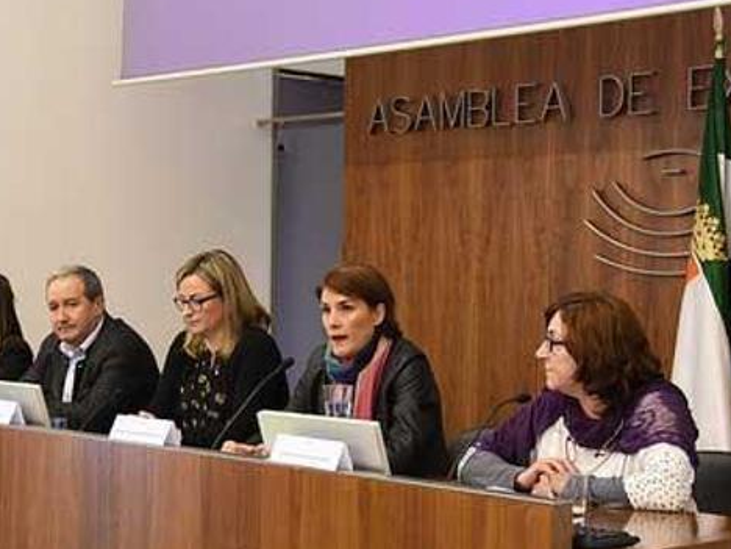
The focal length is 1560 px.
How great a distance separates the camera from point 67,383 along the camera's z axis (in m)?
4.24

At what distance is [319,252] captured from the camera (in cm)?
654

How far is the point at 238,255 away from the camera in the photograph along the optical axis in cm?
627

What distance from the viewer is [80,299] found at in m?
4.22

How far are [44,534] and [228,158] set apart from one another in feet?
11.1

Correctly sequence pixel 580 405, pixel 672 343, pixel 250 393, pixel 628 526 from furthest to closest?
pixel 672 343 → pixel 250 393 → pixel 580 405 → pixel 628 526

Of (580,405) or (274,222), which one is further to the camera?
(274,222)

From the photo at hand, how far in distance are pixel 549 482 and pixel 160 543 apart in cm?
71

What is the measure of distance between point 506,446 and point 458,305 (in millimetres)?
2139

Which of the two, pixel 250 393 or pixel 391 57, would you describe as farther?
pixel 391 57

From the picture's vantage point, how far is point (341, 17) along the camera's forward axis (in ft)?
16.0

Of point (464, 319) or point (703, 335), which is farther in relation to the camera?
point (464, 319)

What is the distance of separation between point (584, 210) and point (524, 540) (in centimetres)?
283

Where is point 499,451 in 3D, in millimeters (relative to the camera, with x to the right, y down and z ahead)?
(271, 359, 3182)

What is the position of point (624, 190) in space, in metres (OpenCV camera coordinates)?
(0.79, -0.26, 4.85)

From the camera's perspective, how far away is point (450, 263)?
17.4 ft

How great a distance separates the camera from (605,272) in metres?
4.88

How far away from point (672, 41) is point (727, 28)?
177 mm

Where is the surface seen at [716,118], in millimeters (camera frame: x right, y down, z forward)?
(965, -430, 4374)

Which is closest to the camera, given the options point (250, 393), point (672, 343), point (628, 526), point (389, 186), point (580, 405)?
point (628, 526)

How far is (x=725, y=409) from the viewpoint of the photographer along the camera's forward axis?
4227mm

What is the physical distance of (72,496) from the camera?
117 inches

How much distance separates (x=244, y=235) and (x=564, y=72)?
177 centimetres
